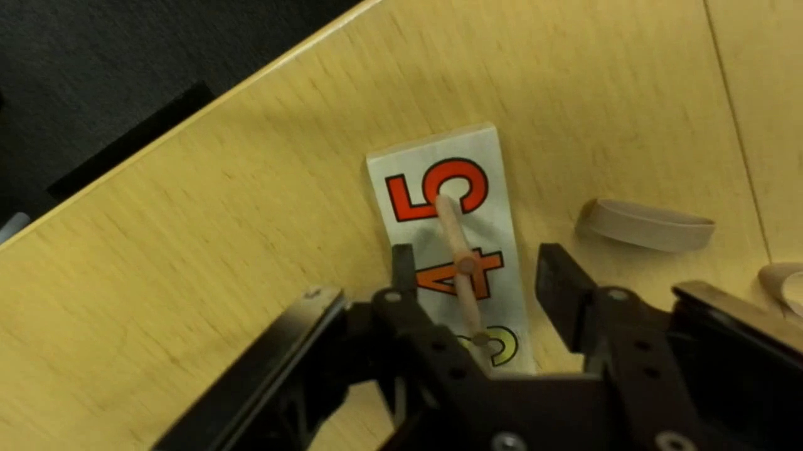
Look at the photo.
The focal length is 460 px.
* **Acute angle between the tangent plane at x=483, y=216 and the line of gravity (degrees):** 86
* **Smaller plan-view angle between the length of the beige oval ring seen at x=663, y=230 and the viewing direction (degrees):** 79
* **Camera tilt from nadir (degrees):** 27
